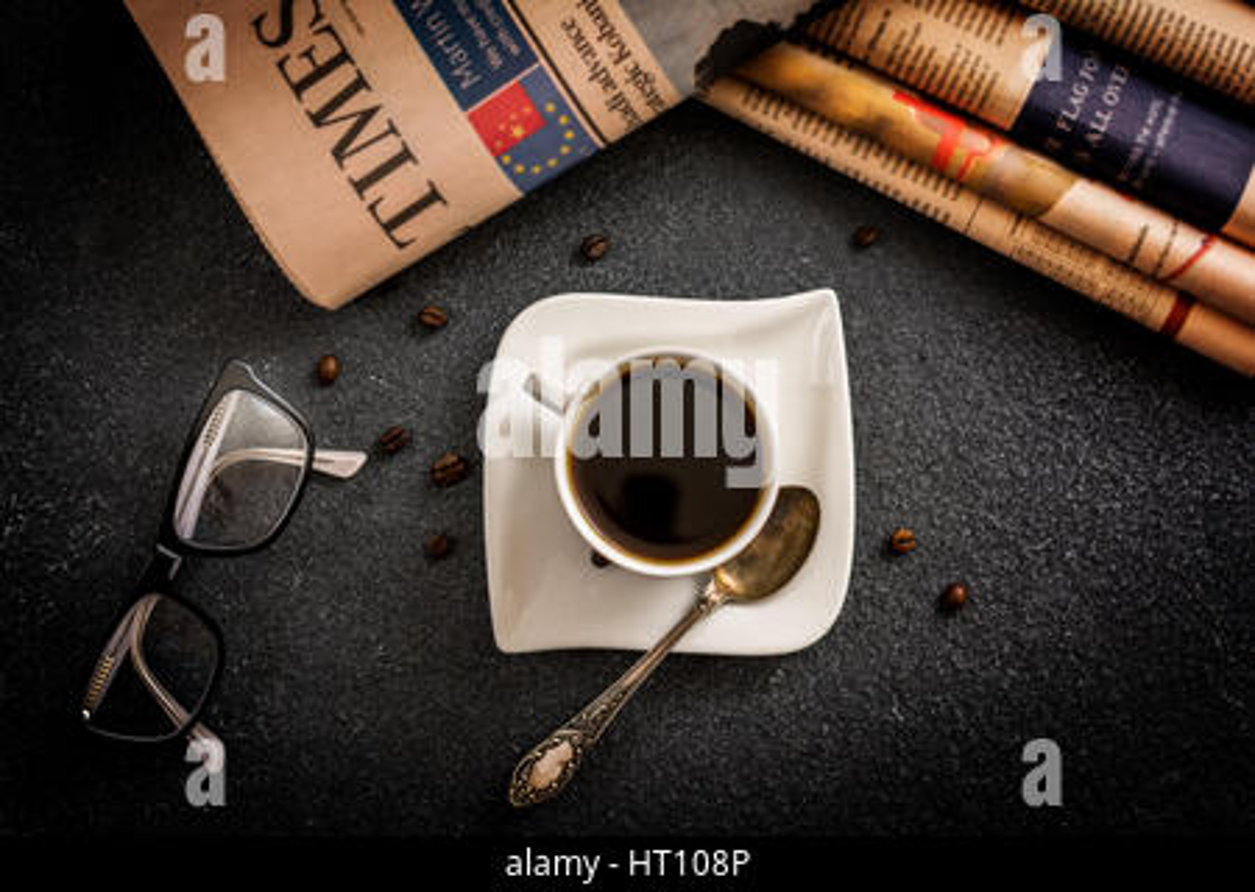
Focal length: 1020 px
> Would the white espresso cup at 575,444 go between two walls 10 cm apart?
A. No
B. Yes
B.
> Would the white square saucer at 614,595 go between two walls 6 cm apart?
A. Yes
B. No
B.
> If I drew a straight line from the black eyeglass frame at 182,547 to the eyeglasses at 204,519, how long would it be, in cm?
1.2 cm.
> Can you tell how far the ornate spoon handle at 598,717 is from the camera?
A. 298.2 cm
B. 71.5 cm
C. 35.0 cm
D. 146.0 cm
C.
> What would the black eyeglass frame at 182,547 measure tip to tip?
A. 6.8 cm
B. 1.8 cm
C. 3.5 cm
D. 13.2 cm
D.
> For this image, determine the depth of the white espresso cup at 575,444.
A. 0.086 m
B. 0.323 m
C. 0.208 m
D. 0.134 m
B.
